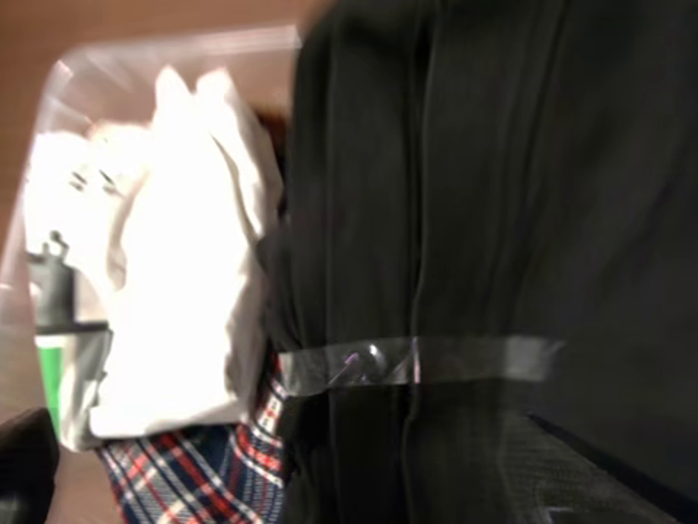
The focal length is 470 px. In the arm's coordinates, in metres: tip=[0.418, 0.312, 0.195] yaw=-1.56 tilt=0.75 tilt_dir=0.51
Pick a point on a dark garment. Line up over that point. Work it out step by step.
Dark garment: at (524, 172)
Where the gripper would land: (374, 406)
Offset right in the image ≈ 0.051 m
Offset up in the image ≈ 0.069 m
Image right, in the arm's axes = (cos(yaw), sin(yaw)) = (cos(-1.56), sin(-1.56)) = (0.011, -1.000)
Image up, in the arm's axes = (-sin(yaw), cos(yaw)) = (1.000, 0.011)
Move = offset right · image right + offset up · image up = 0.051 · (0.011, -1.000) + 0.069 · (1.000, 0.011) = (0.070, -0.050) m
New position = tip + move = (0.418, 0.312) + (0.070, -0.050) = (0.488, 0.262) m
Distance to move = √(0.070² + (-0.050)²) = 0.086 m
Lined up to begin with (within 0.02 m)? 0.086 ≥ 0.02, so no
